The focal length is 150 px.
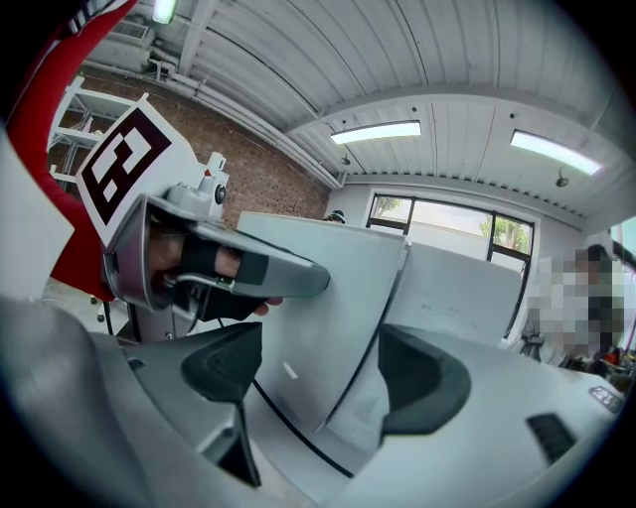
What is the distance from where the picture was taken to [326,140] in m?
2.401

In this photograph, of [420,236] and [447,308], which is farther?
[420,236]

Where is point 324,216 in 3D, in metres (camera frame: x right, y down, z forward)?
(0.166, -0.898, 3.910)

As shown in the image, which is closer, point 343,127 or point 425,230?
point 343,127

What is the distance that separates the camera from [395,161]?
238.9 centimetres

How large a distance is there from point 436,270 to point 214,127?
9.742 feet

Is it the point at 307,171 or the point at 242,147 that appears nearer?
the point at 242,147

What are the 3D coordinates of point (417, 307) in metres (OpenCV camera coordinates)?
(0.075, 0.043, 0.097)

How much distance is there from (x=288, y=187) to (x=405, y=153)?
90.63 inches

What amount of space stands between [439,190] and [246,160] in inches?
141.09

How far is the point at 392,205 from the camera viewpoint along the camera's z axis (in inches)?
122.46

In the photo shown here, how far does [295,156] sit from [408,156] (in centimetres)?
206.4

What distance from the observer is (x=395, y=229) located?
3011 mm

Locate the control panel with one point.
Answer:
(457, 299)

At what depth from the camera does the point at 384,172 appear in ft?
9.469

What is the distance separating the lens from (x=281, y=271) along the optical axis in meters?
0.098

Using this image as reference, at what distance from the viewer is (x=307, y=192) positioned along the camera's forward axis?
3.321 meters

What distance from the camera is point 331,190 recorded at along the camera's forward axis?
3834mm
